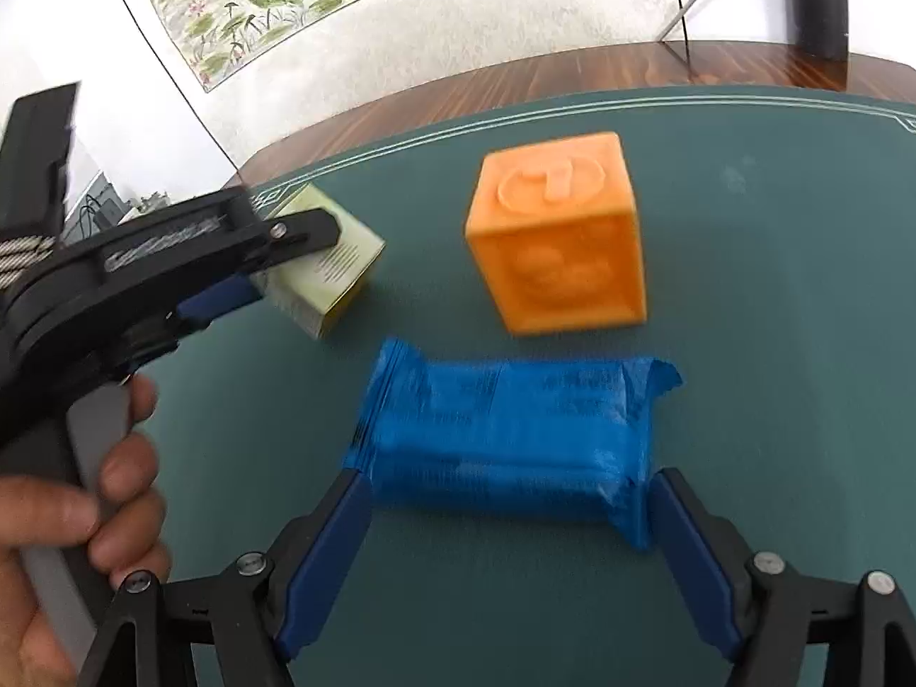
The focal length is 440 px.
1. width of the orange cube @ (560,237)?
5.4 centimeters
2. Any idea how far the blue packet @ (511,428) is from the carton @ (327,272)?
10.8 centimeters
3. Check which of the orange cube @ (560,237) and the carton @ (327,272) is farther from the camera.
the carton
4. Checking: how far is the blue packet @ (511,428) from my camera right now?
12.2 centimeters
